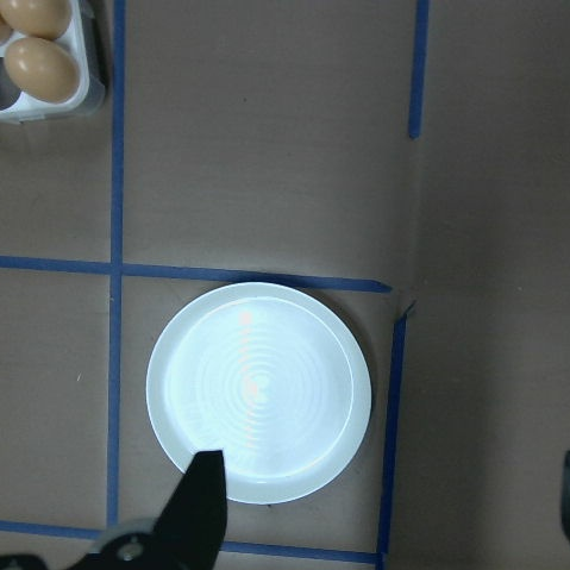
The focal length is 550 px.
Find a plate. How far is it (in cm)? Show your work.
Pixel: (260, 393)
Edge pixels: (160, 333), (358, 449)
Span in pixels = sqrt((358 - 160)**2 + (449 - 333)**2) = 229 px
Physical span ~ 18.9 cm
Distance = focal length * physical span / span in pixels = 550 * 18.9 / 229 = 45.4 cm
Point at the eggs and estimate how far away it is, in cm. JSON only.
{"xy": [41, 69], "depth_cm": 38.9}
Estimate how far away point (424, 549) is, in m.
0.475
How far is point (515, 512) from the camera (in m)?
0.468
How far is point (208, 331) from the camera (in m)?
0.456
